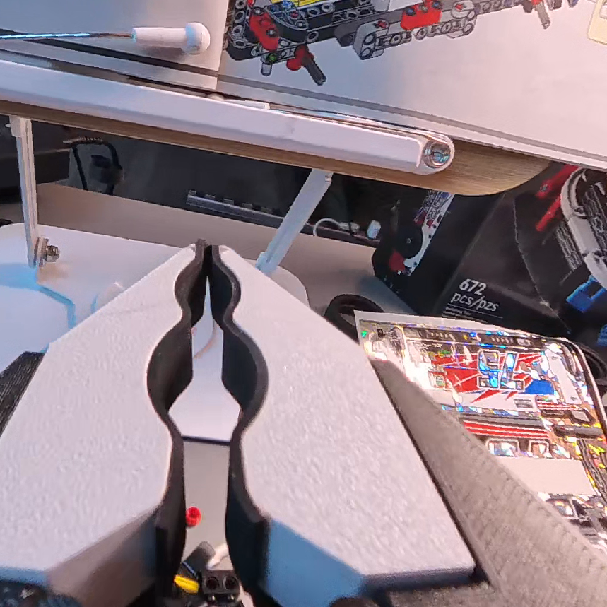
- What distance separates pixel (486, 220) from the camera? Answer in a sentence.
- Pixel (486, 220) sits about 392 millimetres away.
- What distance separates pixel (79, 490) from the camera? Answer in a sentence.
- Pixel (79, 490) sits about 69 millimetres away.
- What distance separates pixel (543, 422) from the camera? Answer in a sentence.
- Pixel (543, 422) sits about 380 millimetres away.
